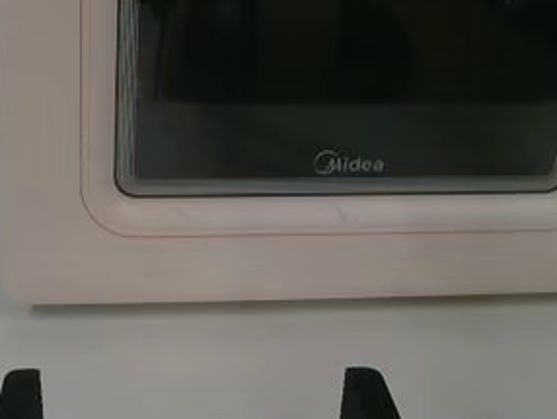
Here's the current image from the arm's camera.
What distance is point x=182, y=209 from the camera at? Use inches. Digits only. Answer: 14.4
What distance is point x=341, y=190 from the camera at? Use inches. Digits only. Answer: 15.3
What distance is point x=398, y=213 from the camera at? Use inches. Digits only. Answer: 15.6
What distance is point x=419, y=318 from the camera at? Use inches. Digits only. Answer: 16.8
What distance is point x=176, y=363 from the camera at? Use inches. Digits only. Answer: 14.8
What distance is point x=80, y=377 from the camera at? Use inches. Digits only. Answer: 14.2
